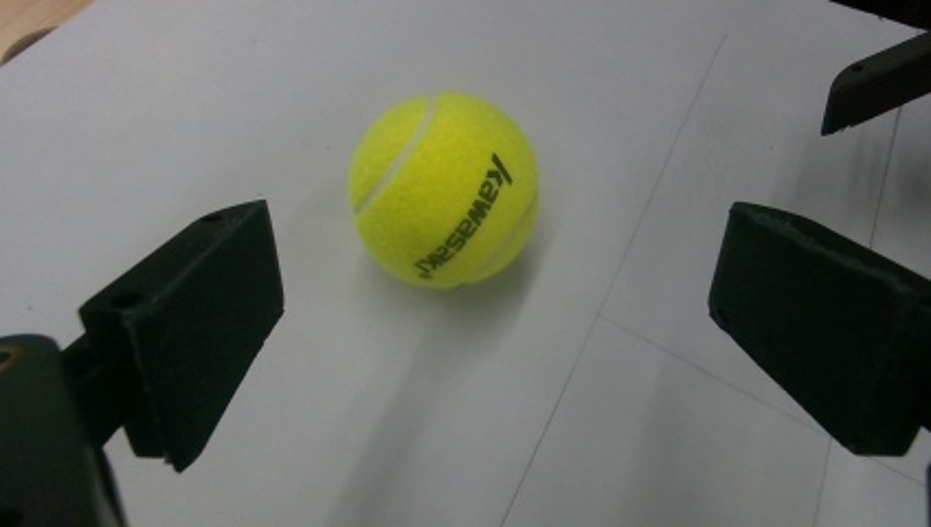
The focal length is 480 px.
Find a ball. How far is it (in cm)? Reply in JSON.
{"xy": [444, 189], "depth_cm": 13.7}
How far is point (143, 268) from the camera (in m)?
0.069
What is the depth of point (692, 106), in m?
0.240
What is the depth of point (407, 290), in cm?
18.9
